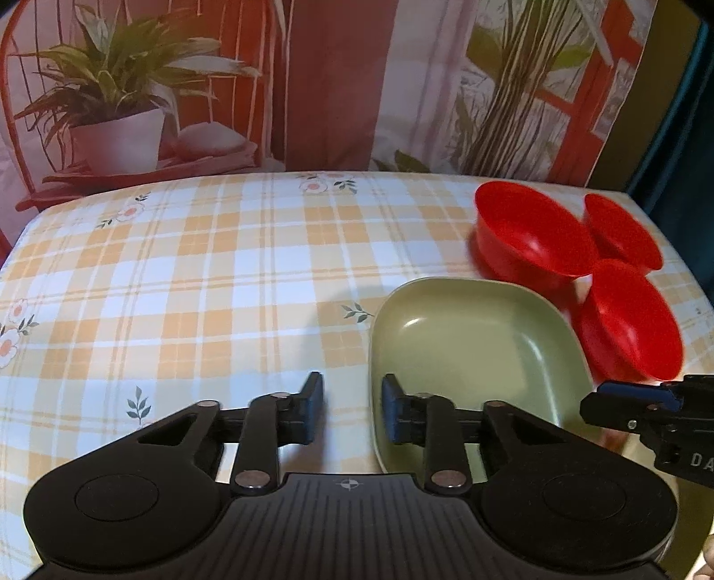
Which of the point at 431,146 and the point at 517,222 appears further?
the point at 431,146

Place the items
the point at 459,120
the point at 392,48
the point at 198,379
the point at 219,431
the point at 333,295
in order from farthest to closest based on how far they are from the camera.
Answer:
the point at 459,120
the point at 392,48
the point at 333,295
the point at 198,379
the point at 219,431

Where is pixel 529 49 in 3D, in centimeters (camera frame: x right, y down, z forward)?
(21.3, -30.0, 26.8)

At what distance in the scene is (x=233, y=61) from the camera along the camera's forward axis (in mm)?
265

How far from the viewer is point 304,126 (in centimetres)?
35.7

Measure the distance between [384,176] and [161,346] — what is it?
25.7cm

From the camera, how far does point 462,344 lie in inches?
7.84

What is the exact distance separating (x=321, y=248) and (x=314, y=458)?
0.493ft

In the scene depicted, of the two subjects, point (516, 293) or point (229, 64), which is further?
point (229, 64)

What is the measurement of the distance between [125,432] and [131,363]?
45 mm

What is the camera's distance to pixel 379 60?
294mm

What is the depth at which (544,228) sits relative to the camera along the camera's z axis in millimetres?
259

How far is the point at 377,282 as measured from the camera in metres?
0.234

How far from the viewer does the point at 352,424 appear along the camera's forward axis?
172mm

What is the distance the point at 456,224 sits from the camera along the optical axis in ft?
0.934

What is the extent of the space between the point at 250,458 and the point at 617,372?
23.7cm

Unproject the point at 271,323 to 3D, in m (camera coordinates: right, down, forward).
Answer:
(-0.050, 0.014, 0.205)

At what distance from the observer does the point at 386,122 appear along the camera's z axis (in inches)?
14.30

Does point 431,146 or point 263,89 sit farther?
point 431,146

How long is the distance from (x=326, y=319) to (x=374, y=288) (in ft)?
0.136

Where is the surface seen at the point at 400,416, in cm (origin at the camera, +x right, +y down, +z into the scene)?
(1.5, 3.7, 10.0)

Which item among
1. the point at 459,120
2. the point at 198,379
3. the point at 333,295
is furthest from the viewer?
the point at 459,120

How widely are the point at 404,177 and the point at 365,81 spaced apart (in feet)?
0.410
